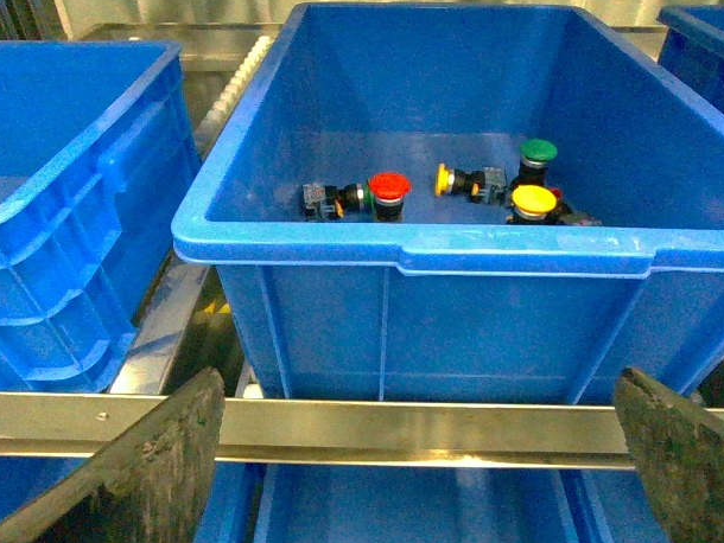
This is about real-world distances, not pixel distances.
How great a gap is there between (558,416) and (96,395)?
30.0 cm

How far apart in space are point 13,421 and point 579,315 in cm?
36.9

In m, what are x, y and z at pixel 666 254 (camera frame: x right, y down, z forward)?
(0.144, -0.008, 0.221)

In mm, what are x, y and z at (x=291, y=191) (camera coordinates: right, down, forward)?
(-68, -77, 456)

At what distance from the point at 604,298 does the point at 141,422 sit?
0.242m

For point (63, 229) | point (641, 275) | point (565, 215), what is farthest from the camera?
point (565, 215)

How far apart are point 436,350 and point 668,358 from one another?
0.488 feet

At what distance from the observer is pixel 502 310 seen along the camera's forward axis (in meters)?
0.265

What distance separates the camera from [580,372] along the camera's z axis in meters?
0.301

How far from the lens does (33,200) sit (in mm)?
283

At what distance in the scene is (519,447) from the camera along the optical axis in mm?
330

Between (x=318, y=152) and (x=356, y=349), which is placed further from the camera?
(x=318, y=152)

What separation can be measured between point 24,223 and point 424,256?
9.22 inches

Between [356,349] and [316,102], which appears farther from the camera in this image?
[316,102]

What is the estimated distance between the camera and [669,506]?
82mm

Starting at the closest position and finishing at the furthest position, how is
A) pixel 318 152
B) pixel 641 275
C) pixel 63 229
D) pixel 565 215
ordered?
pixel 641 275 → pixel 63 229 → pixel 565 215 → pixel 318 152

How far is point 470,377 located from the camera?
31.7cm

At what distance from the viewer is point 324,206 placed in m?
0.512

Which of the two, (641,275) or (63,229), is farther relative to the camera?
(63,229)

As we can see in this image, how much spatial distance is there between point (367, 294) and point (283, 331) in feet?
0.203

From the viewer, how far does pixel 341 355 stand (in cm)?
30.5

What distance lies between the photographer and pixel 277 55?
427mm

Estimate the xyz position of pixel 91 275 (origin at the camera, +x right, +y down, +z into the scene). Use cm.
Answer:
(-19.3, 0.3, 33.9)
